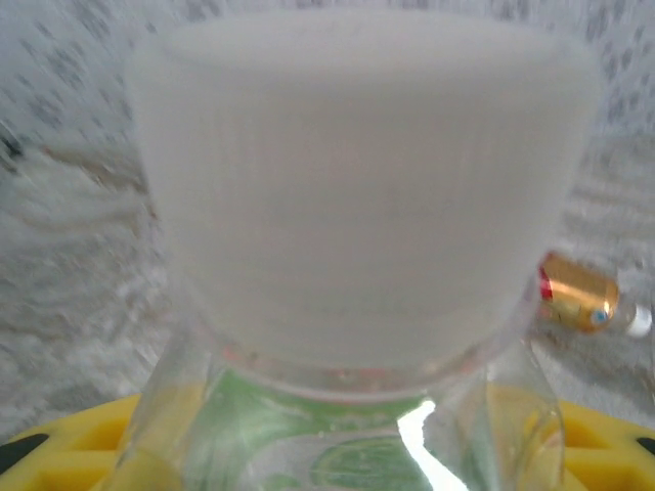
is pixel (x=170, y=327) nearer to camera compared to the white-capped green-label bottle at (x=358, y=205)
no
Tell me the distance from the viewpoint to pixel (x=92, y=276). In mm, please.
444 mm
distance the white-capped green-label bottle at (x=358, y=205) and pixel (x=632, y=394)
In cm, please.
40 cm
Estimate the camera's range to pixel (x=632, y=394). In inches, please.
16 in
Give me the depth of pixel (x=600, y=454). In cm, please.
6 cm
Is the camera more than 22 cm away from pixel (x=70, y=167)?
yes
